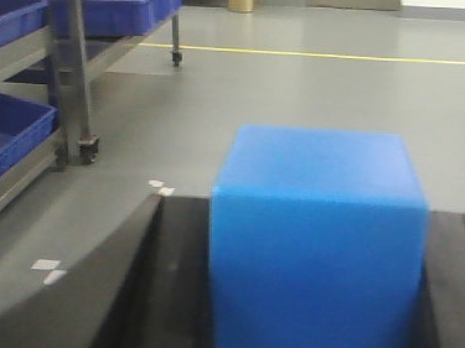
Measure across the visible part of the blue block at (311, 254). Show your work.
Actual span ≈ 3.1 cm
Opposite edges: (211, 248), (421, 261)
Span in pixels = sqrt((421 - 211)^2 + (261 - 248)^2) = 210 px
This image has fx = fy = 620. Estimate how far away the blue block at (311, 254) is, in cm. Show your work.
Depth = focal length * actual span / span in pixels = 620 * 3.1 / 210 = 9.2 cm
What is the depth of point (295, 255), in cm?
9.2
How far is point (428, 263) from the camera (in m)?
0.095
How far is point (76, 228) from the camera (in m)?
2.064
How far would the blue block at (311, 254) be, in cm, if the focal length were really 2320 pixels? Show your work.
Depth = focal length * actual span / span in pixels = 2320 * 3.1 / 210 = 34.2 cm
